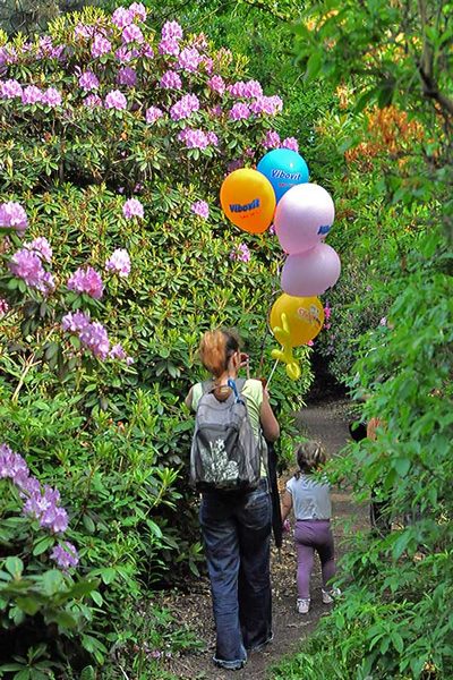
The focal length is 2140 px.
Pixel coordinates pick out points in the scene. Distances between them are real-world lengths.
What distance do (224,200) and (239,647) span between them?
3.16 metres

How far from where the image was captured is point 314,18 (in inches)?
209

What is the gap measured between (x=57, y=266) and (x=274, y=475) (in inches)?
69.2

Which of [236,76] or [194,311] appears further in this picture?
[236,76]

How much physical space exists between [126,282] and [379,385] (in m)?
6.20

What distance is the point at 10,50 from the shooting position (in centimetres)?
1416

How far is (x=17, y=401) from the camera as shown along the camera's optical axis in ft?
28.7

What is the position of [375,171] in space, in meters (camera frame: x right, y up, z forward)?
(0.48, 0.54, 6.88)

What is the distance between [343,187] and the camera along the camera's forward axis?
916cm

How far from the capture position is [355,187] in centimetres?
920

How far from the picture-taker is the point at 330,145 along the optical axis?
469 inches

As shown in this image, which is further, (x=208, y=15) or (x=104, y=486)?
(x=208, y=15)

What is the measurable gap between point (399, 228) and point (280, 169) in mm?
5154

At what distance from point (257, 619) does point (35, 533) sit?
330 cm

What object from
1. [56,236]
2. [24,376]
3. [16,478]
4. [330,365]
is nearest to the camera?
[16,478]

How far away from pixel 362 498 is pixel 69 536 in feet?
4.42

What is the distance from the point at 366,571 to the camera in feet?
25.2

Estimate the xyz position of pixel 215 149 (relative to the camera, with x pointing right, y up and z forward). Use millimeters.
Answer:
(-72, 1272, 14297)

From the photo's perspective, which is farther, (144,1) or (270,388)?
(144,1)

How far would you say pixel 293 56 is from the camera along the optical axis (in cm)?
514

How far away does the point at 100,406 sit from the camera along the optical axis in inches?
449

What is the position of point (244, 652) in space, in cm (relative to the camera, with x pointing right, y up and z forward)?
(9, -151, 1040)

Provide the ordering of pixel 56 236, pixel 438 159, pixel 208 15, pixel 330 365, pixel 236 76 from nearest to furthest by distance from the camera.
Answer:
pixel 438 159 < pixel 56 236 < pixel 236 76 < pixel 208 15 < pixel 330 365
